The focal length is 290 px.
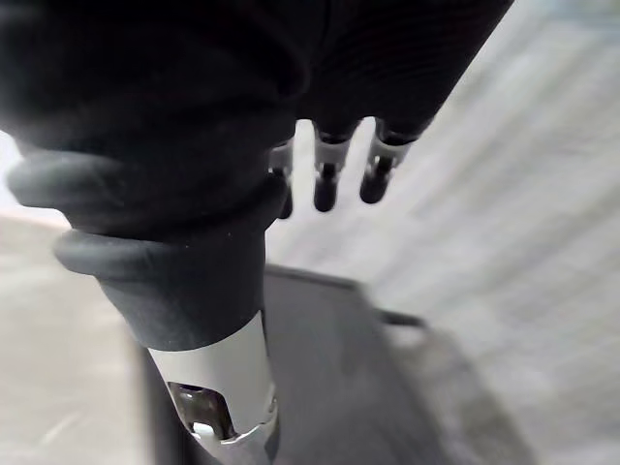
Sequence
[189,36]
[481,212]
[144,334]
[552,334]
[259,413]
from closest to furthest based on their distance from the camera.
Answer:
[189,36]
[144,334]
[259,413]
[552,334]
[481,212]

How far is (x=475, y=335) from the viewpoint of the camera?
1.963 ft

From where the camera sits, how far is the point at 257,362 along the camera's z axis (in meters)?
0.09

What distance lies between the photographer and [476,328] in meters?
0.60

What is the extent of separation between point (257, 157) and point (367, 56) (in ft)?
0.12

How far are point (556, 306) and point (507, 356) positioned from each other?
12.7 centimetres

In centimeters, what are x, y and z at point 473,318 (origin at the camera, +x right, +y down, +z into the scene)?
(35.2, 15.3, 60.4)

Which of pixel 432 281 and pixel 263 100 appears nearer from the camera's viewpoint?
pixel 263 100

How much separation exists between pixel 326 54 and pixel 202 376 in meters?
0.08

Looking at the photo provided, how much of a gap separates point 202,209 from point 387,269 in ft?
2.45

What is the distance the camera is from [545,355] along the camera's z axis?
1.684ft

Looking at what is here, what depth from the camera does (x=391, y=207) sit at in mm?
767

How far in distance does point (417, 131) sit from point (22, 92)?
10.4 centimetres

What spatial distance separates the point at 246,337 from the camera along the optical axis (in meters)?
0.08

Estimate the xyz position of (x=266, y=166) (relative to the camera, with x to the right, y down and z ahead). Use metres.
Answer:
(-0.008, -0.017, 0.065)

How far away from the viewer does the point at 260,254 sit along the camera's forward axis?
0.235 ft

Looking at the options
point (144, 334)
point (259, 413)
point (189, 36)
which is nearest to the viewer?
point (189, 36)

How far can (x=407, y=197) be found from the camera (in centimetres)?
74.0

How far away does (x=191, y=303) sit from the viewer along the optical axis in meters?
0.06

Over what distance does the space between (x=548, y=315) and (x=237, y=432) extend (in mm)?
628

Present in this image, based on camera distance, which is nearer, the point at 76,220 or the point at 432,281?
the point at 76,220

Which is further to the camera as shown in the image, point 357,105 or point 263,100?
point 357,105

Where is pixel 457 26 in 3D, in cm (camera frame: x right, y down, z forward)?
(3.2, -4.5, 6.0)
